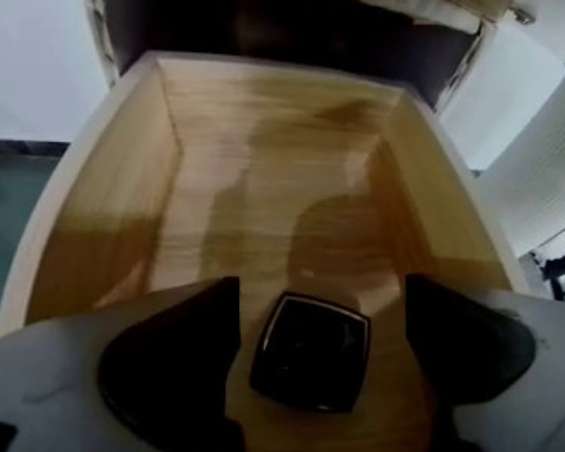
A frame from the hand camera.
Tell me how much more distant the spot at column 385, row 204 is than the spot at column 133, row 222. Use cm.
From the camera, the spot at column 385, row 204 is more distant than the spot at column 133, row 222 by 5 centimetres.
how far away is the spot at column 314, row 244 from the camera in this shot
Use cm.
The camera is separated from the spot at column 314, row 244 by 19 centimetres.
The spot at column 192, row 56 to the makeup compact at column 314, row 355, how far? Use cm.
The estimated distance from the makeup compact at column 314, row 355 to the spot at column 192, row 56 is 22 centimetres.
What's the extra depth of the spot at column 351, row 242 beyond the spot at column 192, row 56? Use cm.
How much farther the spot at column 351, row 242 is than the spot at column 192, row 56 from the camera: 6 centimetres.
